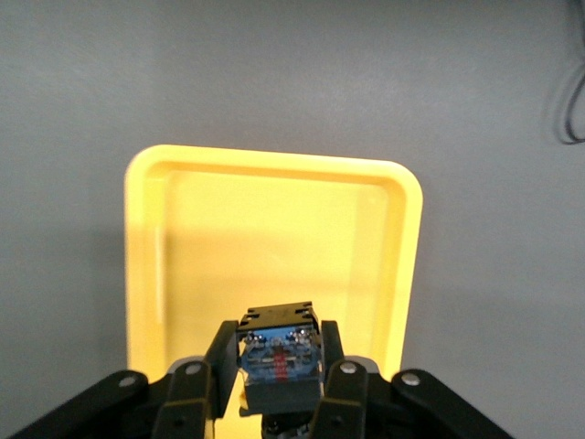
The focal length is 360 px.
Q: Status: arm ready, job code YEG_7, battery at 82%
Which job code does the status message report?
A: YEG_7
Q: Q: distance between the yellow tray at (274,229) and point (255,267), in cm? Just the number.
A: 4.3
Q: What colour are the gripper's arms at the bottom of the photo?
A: Black
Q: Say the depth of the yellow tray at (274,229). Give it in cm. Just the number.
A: 34.5
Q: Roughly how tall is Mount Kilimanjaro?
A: Mount Kilimanjaro is about 5,895 metres tall.
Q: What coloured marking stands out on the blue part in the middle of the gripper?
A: There is a reddish marking on the blue part.
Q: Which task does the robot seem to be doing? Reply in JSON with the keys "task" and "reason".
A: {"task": "unclear", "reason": "no item is visible in the tray to show what is being done"}
